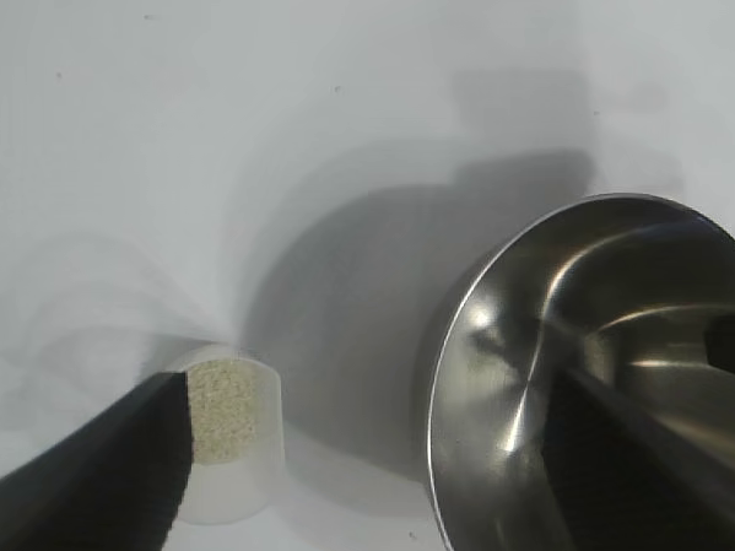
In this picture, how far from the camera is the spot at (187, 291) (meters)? 0.341 meters
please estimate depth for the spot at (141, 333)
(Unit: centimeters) 33.8 centimeters
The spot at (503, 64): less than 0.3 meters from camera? No
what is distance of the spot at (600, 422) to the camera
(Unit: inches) 3.9 inches
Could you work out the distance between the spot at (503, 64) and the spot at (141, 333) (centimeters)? 25.9 centimeters
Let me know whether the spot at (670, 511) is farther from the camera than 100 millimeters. No
